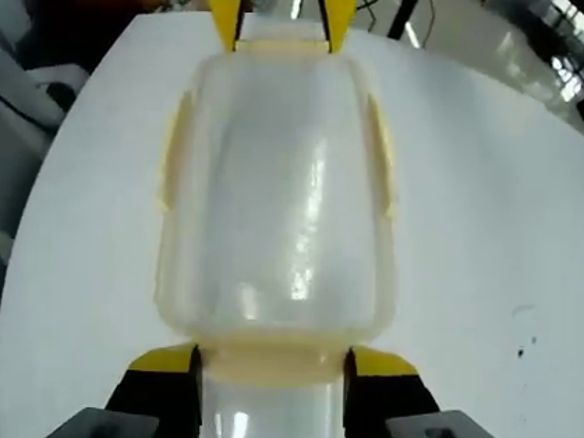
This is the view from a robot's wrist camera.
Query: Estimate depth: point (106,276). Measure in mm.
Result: Point (106,276) appears at a camera distance of 221 mm.
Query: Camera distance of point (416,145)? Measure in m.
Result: The depth of point (416,145) is 0.329 m.
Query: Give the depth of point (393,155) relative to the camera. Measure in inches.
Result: The depth of point (393,155) is 12.4 in.
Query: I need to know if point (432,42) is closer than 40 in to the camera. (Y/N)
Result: N
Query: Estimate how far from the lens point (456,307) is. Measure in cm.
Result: Relative to the camera, point (456,307) sits at a depth of 25.7 cm.
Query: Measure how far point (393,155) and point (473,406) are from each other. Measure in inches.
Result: As the crow flies, point (393,155) to point (473,406) is 11.5 in.
